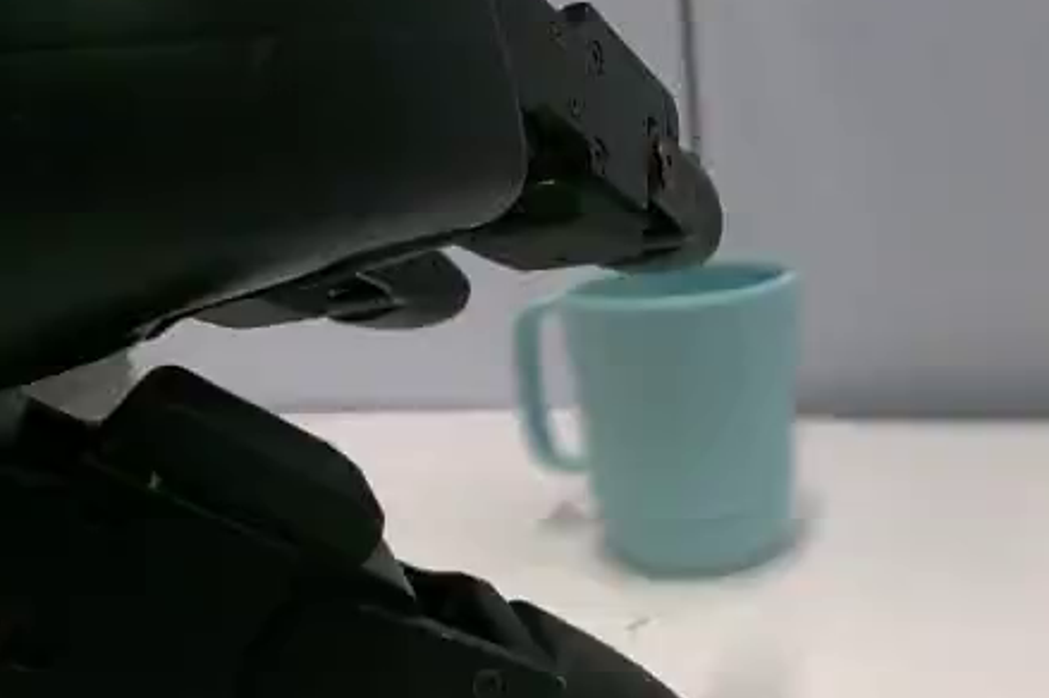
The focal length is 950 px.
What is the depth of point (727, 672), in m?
0.264
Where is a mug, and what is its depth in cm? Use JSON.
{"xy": [684, 357], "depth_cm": 28.9}
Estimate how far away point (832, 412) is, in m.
0.475
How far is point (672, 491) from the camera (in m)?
0.307
